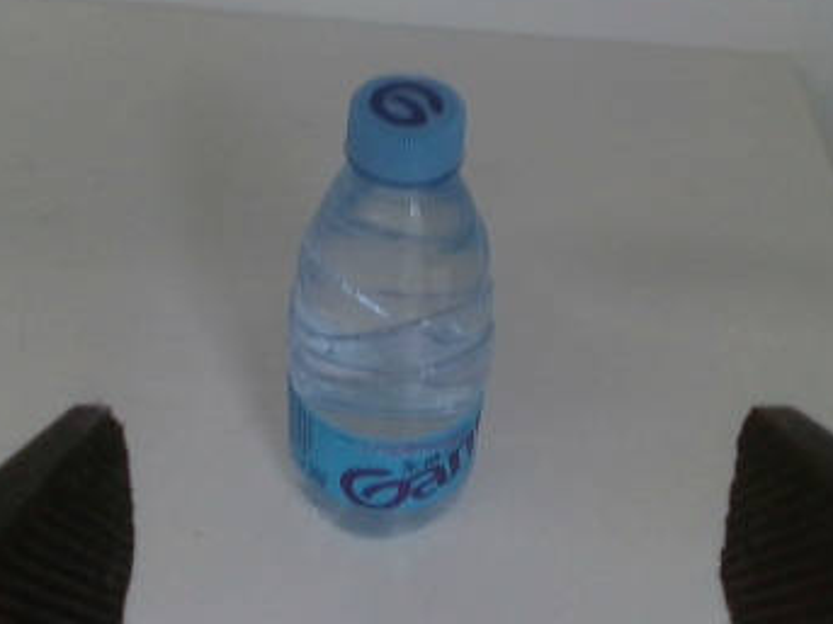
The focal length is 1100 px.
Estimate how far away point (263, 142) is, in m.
0.528
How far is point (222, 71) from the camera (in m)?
0.567
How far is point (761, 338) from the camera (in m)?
0.450
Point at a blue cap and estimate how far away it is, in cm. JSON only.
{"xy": [409, 110], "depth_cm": 28.9}
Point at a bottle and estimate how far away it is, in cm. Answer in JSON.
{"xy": [392, 285], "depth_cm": 30.1}
